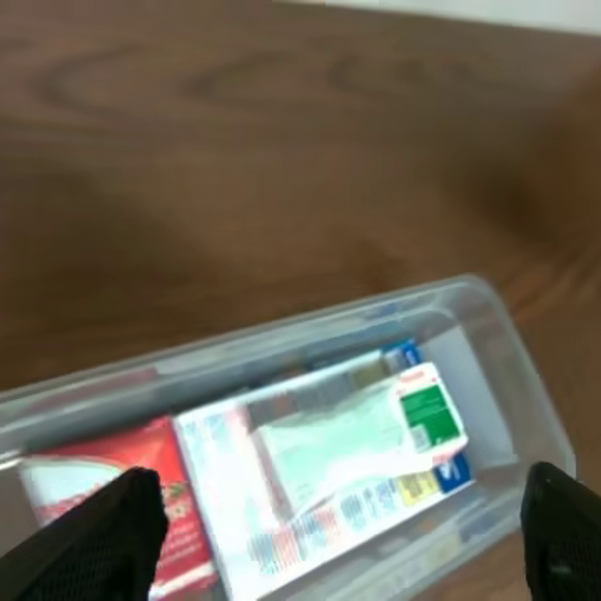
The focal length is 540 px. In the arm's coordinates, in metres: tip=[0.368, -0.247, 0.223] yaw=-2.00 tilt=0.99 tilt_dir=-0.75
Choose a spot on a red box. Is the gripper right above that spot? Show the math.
Red box: at (154, 451)
Spot straight below the gripper: (130, 542)
Error right in the image ~ -0.002 m
Error up in the image ~ 0.040 m
Image right, in the arm's axes = (cos(yaw), sin(yaw)) = (cos(-2.00), sin(-2.00)) = (-0.416, -0.909)
Image up, in the arm's axes = (-sin(yaw), cos(yaw)) = (0.909, -0.416)
Move = error right * image right + error up * image up = -0.002 * (-0.416, -0.909) + 0.040 * (0.909, -0.416) = (0.037, -0.015) m
Target = tip + move = (0.368, -0.247) + (0.037, -0.015) = (0.405, -0.262) m
Distance to move = sqrt(0.037**2 + (-0.015)**2) = 0.040 m
Lined up (within 0.02 m)? 0.040 >= 0.02, so no
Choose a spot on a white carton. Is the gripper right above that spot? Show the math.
White carton: at (326, 451)
Spot straight below the gripper: (130, 542)
Error right in the image ~ 0.084 m
Error up in the image ~ 0.045 m
Image right, in the arm's axes = (cos(yaw), sin(yaw)) = (cos(-2.00), sin(-2.00)) = (-0.416, -0.909)
Image up, in the arm's axes = (-sin(yaw), cos(yaw)) = (0.909, -0.416)
Move = error right * image right + error up * image up = 0.084 * (-0.416, -0.909) + 0.045 * (0.909, -0.416) = (0.006, -0.095) m
Target = tip + move = (0.368, -0.247) + (0.006, -0.095) = (0.374, -0.342) m
Distance to move = sqrt(0.006**2 + (-0.095)**2) = 0.095 m
Lined up (within 0.02 m)? 0.095 >= 0.02, so no
